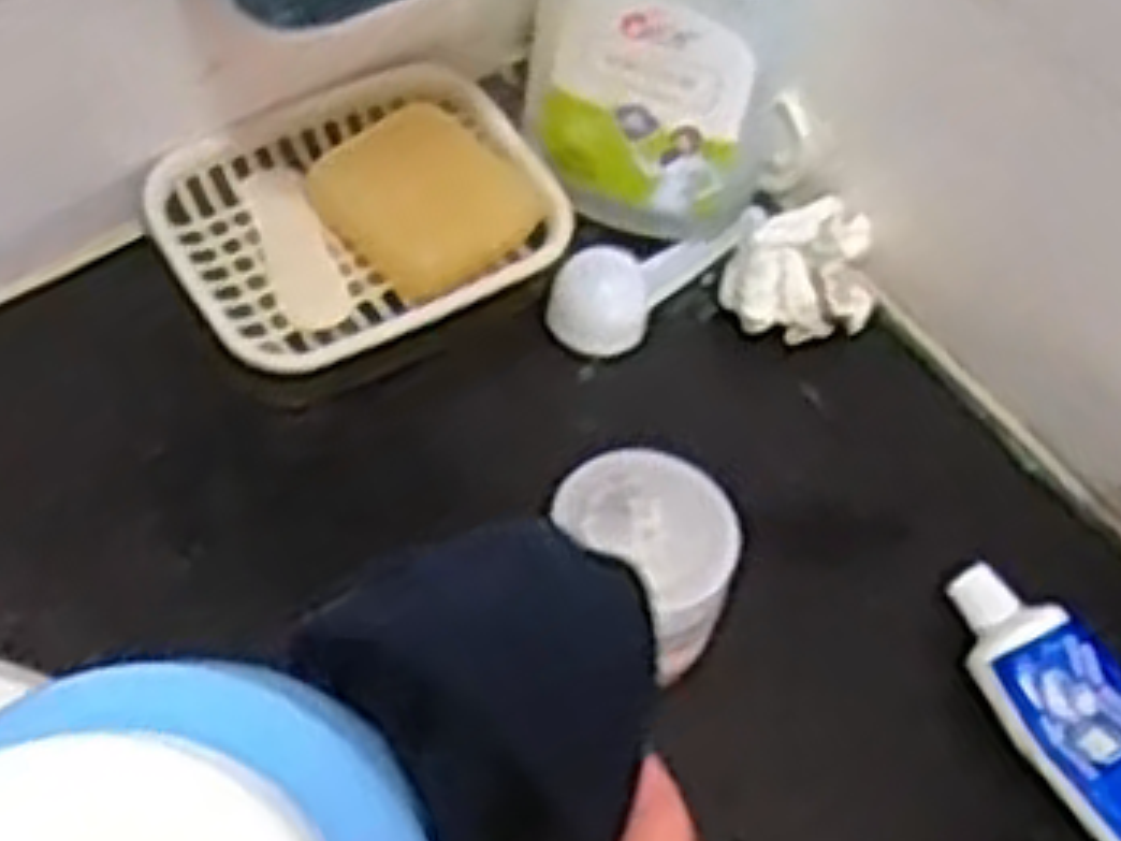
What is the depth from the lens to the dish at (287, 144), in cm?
69.8
